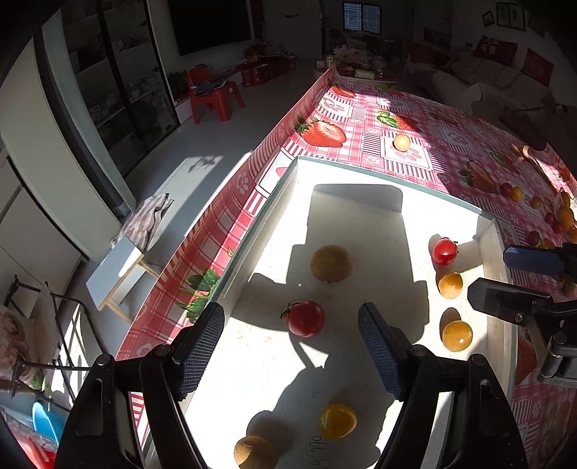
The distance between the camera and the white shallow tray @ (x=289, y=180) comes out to 0.19 meters.
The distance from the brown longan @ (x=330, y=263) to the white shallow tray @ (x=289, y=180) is 0.09 meters.
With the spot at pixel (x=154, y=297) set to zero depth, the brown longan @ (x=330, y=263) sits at 0.03 meters.
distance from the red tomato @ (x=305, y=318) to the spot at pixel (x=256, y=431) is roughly 0.08 meters
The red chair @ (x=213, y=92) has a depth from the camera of 1.44 meters.
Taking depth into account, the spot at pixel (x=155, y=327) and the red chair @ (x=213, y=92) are 1.96 meters apart.
